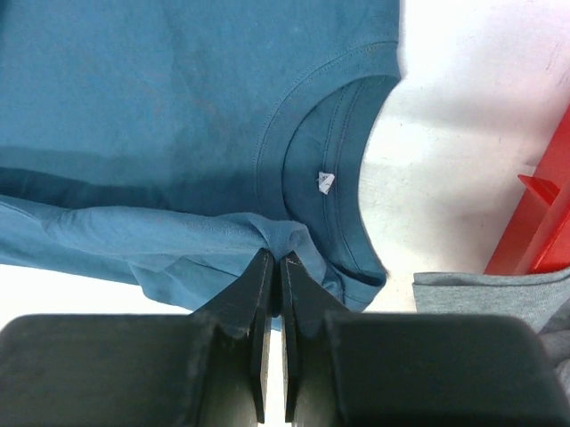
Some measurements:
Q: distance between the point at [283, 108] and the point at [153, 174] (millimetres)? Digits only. 111
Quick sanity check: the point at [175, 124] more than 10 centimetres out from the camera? Yes.
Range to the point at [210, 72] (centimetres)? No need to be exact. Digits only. 23
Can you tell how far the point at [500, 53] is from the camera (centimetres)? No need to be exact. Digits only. 19
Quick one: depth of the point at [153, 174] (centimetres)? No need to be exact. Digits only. 26
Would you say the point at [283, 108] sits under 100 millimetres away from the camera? No.
